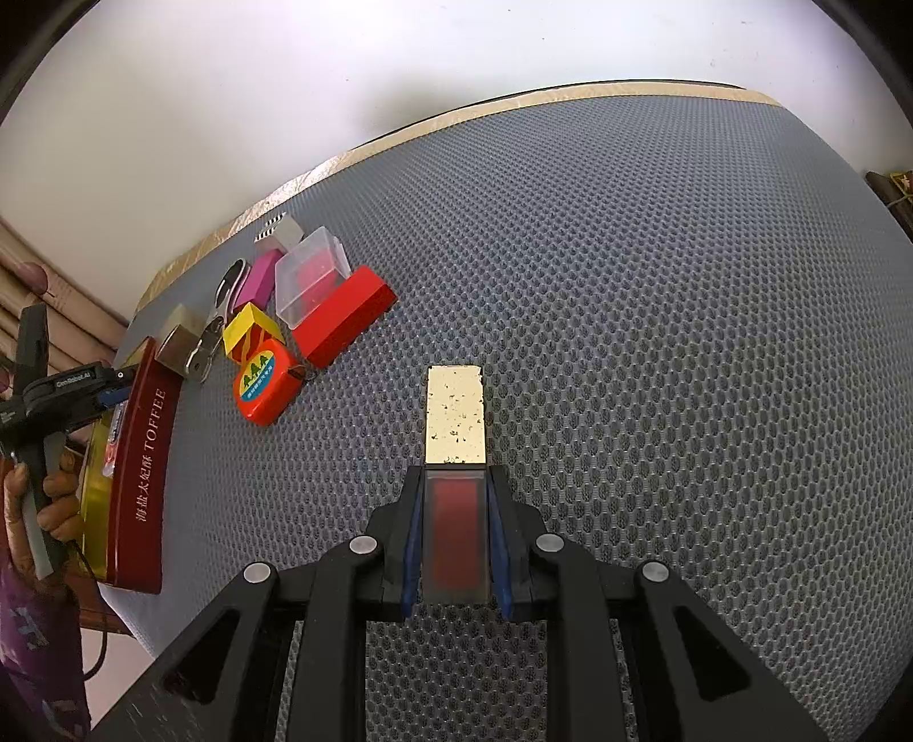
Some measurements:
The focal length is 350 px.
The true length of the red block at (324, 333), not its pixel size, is 6 cm.
